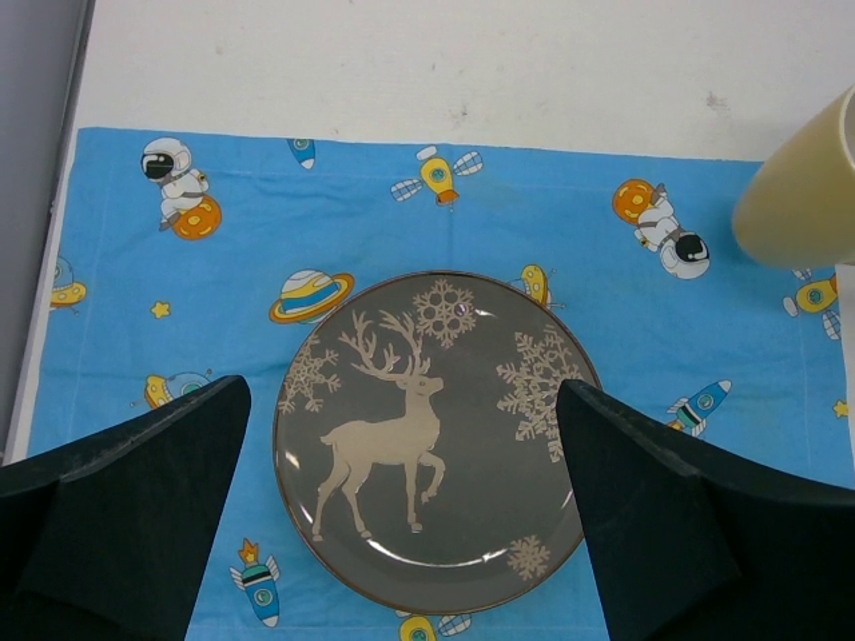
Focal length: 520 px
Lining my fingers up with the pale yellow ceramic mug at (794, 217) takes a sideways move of 8.1 inches to the right.
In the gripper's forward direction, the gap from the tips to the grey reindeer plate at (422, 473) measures 2.4 inches.
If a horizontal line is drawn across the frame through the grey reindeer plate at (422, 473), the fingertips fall above it.
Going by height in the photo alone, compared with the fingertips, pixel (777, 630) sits lower.
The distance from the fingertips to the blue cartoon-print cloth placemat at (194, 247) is 10.7 inches.
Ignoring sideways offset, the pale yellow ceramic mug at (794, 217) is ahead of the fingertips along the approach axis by 5.7 inches.
